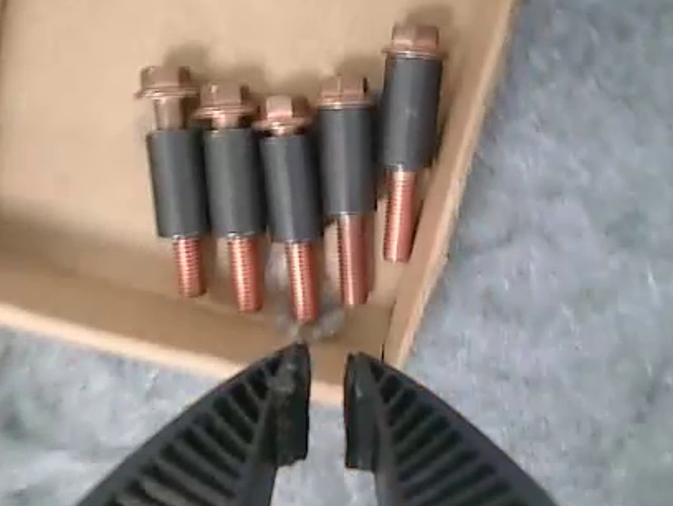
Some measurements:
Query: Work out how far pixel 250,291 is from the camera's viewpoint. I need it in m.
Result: Approximately 0.250m.
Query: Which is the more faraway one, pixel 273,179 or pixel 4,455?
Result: Pixel 4,455.
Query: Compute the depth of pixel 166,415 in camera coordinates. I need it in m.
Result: Approximately 0.273m.
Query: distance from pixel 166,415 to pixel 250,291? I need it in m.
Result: Approximately 0.061m.
